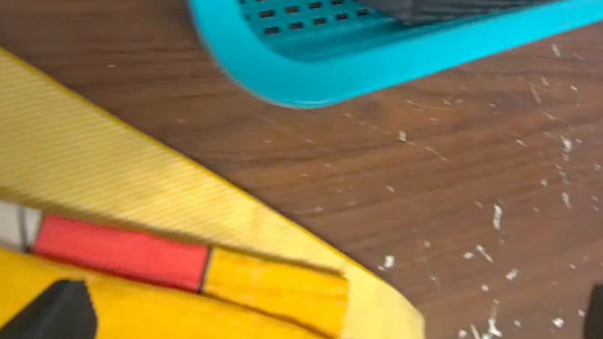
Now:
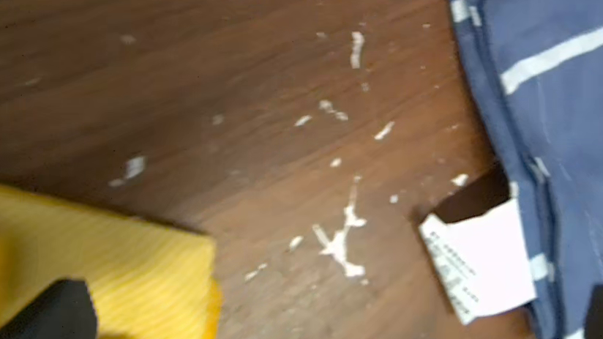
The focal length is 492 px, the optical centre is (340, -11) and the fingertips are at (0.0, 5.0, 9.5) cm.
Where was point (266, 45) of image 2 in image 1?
[451, 204]
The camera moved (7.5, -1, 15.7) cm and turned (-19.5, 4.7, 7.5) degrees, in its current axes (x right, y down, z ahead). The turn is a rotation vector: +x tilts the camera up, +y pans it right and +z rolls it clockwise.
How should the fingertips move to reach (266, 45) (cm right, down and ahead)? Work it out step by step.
In image 1: (451, 204)
Lens distortion: small
Without the rotation = (451, 204) rotated by (19.5, -4.7, -7.5) degrees = (416, 11)
Disparity in x = 416 − 266 = 150 px
Pixels from centre = 416 − 340 = 76 px
Depth = (focal length × move right − pixels from centre × move ahead) ÷ disparity = (492 × 7.5 − 76 × 15.7) ÷ 150 = (3690 − 1193.2) ÷ 150 = 2496.8 ÷ 150 = 16.6 cm
Right of the camera = (x − centre x) × depth ÷ focal length = (266 − 340) × 16.6 ÷ 492 = -2.5 cm
Down from the camera = (y − centre y) × depth ÷ focal length = (45 − (-11)) × 16.6 ÷ 492 = 1.9 cm
From the fingertips = (right, down, depth) − fingertips = (-2.5, 1.9, 16.6) − (0.0, 5.0, 9.5) = (-2.5, -3.1, 7.1) cm
Between the fingers? no
